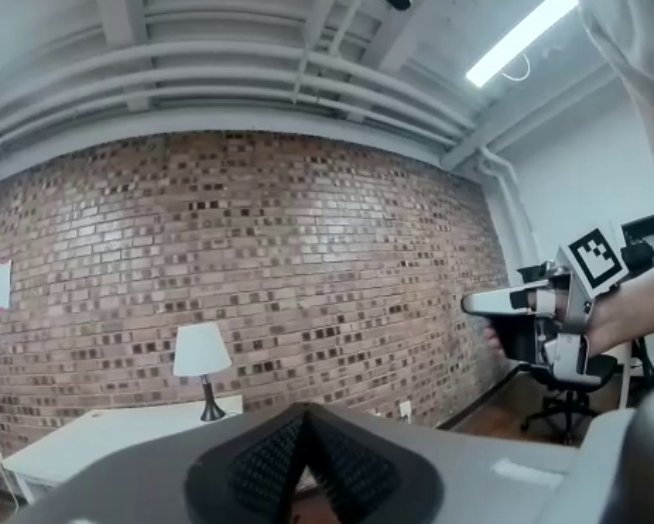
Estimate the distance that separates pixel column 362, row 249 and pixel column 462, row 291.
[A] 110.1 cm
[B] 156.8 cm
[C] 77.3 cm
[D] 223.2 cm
[A] 110.1 cm

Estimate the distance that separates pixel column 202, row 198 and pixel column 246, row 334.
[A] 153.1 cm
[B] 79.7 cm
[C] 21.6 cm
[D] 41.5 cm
[B] 79.7 cm

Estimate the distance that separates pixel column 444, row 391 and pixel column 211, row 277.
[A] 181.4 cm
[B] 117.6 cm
[A] 181.4 cm

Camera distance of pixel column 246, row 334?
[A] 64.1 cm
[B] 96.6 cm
[B] 96.6 cm

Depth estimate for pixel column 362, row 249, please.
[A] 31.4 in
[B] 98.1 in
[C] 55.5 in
[C] 55.5 in

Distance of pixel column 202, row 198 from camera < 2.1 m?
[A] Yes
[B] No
[A] Yes

